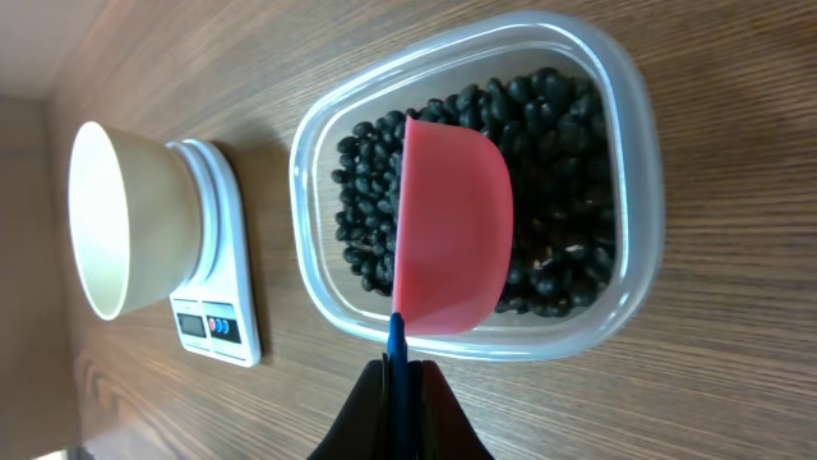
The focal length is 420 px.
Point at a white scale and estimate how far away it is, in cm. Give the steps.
Pixel: (211, 300)
Endpoints: (191, 139), (219, 359)
Size in pixels = √((219 − 191)² + (359 − 139)²) = 222 px
Actual size ≈ 21.7 cm
Distance from the camera = focal length × actual size ÷ size in pixels = 420 × 21.7 ÷ 222 = 41.1 cm
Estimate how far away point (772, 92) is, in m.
0.15
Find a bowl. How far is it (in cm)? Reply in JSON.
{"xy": [134, 208], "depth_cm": 30.2}
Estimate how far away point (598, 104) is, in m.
0.14
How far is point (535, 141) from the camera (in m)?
0.15
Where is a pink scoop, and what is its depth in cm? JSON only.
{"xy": [452, 291], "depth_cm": 11.3}
